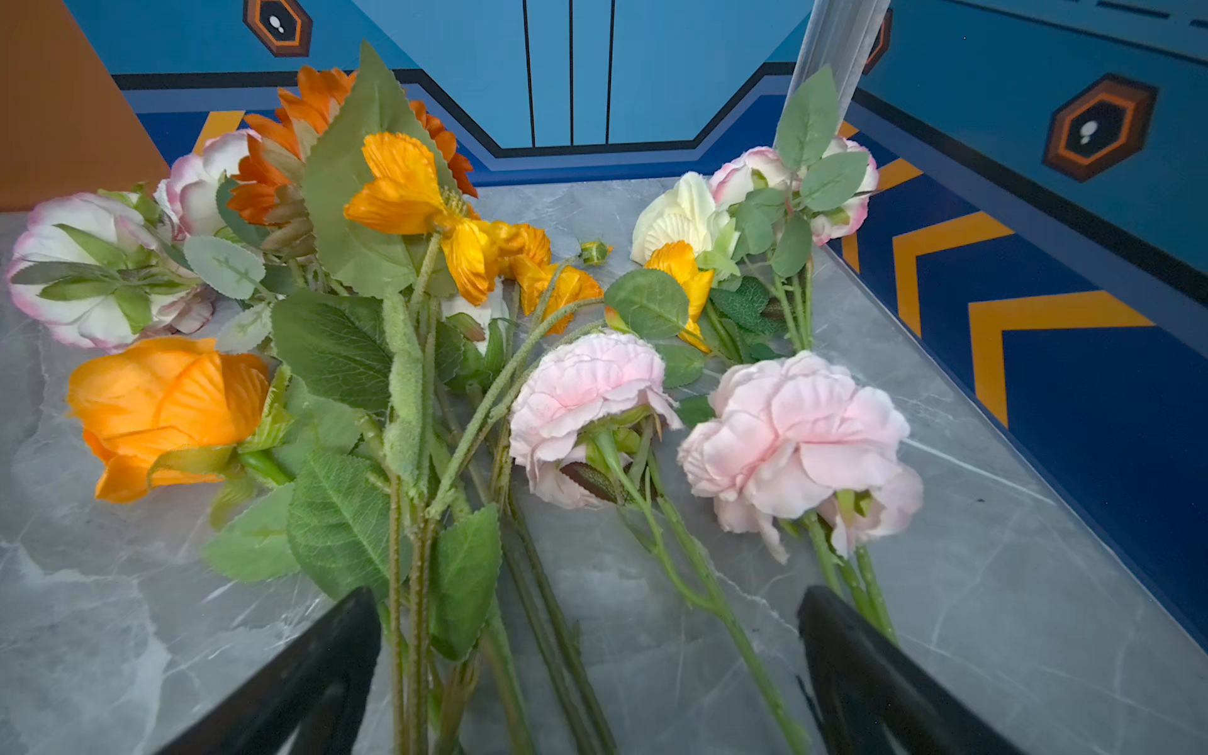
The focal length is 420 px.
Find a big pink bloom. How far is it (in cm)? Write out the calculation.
Pixel: (598, 375)
Endpoints: (527, 476), (654, 349)
Size in the image = √((654 - 527)² + (476 - 349)²) = 180 px
Real size ≈ 7.0 cm
Depth = focal length × real size / size in the image = 420 × 7.0 / 180 = 16.3 cm
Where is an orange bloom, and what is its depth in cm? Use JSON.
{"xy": [165, 397], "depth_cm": 16.8}
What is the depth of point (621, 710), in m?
0.143
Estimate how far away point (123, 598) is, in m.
0.161
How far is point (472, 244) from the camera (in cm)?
18.1
